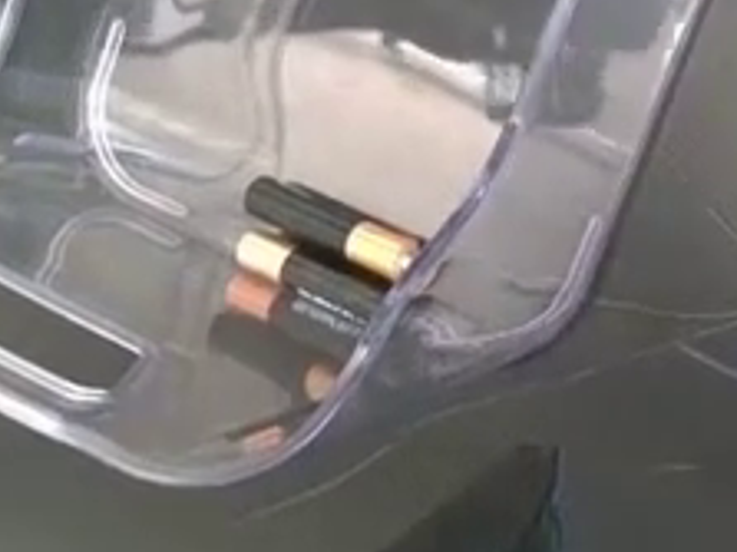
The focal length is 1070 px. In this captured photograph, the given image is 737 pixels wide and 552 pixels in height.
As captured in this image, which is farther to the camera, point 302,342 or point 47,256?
point 47,256

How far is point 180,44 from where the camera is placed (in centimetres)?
29.2

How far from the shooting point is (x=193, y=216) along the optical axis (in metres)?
0.29

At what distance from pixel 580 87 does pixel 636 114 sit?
1.5 centimetres

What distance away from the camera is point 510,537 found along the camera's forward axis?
0.273 ft

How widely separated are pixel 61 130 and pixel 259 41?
6.4cm

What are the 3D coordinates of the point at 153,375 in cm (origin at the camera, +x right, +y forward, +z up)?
(-3.5, 19.3, -1.7)

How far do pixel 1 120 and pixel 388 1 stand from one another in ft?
0.39

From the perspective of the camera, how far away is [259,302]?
265 millimetres

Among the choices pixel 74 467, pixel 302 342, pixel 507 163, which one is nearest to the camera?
pixel 507 163

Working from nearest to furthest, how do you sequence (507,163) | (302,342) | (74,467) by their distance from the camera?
(507,163) < (302,342) < (74,467)

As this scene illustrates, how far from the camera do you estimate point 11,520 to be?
0.32 meters

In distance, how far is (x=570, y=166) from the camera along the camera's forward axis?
24.0cm

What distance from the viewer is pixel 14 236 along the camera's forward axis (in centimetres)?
31.9

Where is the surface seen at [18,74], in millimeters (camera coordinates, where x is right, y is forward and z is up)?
(-91, 316, 54)

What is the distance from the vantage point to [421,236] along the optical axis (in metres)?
0.26

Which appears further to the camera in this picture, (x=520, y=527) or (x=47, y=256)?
(x=47, y=256)

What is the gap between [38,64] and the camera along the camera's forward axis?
1.026 feet

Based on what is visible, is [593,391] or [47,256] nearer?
[593,391]

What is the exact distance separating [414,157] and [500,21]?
0.04 metres

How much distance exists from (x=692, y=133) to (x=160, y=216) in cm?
14.0

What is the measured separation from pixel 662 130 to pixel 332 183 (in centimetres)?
8.3

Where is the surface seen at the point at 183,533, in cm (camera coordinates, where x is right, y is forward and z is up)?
(-4.6, 28.9, -6.6)
